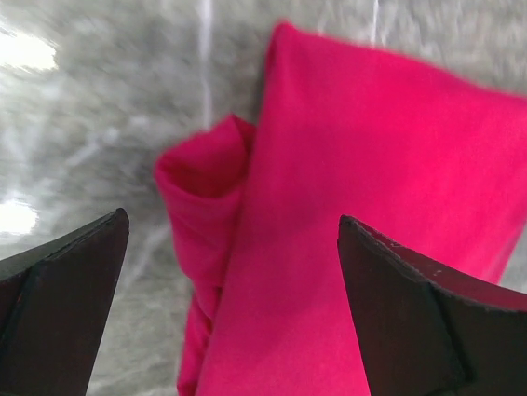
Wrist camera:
Input: how far till the fingertips are even with the cloth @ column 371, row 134
Measure in inches. Round it. Tell me briefly.
Output: The cloth: 2 in.
Input: How far does the cloth sit to either side of the jaws in inches? Round it. Tell me briefly.
Output: Roughly 3 in to the right for the cloth.
